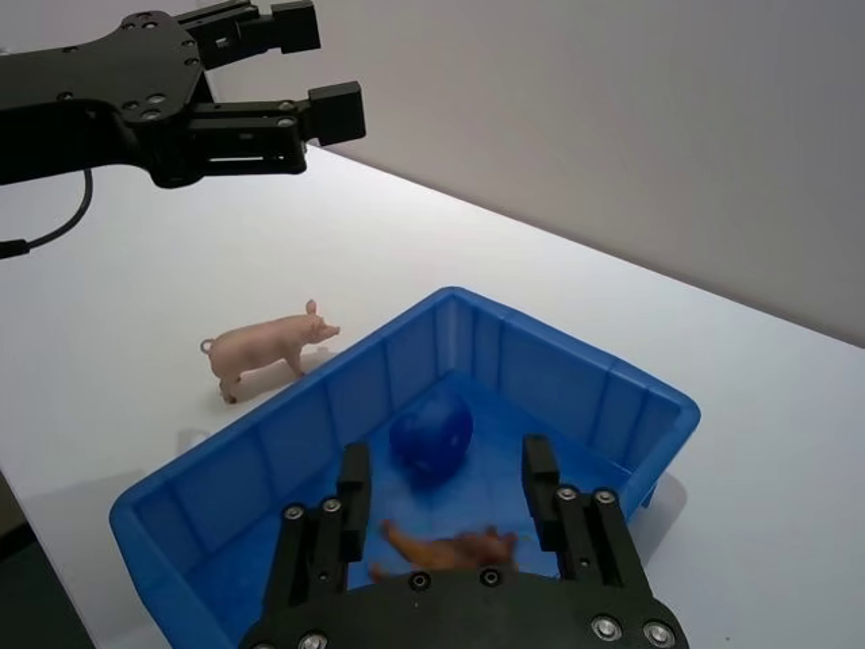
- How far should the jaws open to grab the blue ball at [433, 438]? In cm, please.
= 4.9
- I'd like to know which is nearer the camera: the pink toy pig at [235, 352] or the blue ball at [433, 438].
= blue ball
